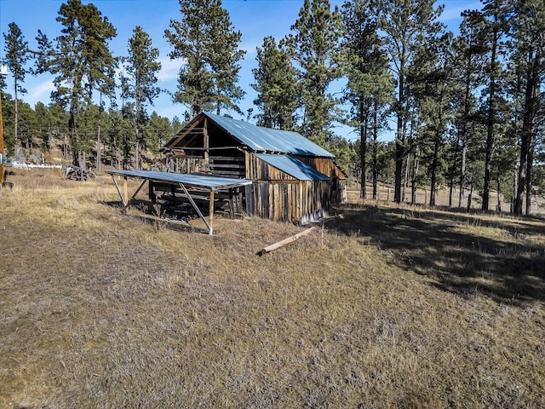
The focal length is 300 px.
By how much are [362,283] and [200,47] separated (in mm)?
31467

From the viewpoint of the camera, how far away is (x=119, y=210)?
1664 centimetres

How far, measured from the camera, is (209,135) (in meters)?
21.3

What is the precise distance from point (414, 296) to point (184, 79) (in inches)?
1248

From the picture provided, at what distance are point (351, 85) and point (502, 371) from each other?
24.6m

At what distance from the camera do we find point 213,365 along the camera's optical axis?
5.36 meters

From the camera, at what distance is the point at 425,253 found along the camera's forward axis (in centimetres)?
1157

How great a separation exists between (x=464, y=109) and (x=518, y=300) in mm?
24041

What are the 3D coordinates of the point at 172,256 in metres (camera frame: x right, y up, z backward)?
(-3.48, -1.79, -10.53)

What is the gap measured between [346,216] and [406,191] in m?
51.3

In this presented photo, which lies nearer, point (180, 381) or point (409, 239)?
point (180, 381)

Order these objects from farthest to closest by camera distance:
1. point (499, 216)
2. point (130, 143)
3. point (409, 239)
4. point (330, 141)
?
point (130, 143) > point (330, 141) > point (499, 216) > point (409, 239)

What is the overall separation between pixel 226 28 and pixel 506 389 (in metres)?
36.4

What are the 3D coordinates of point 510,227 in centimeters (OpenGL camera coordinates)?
(1266, -120, -1609)

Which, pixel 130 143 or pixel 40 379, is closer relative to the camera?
pixel 40 379

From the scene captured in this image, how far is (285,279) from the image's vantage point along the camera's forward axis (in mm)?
9047

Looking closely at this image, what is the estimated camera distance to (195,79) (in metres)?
32.2

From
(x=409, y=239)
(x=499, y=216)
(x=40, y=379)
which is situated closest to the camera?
(x=40, y=379)

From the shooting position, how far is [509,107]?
64.4 feet

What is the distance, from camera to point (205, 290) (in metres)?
8.20

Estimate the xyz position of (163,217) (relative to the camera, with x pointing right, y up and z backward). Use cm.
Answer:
(-577, -70, -1608)

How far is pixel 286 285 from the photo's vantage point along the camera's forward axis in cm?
870

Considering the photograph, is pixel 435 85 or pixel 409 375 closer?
pixel 409 375
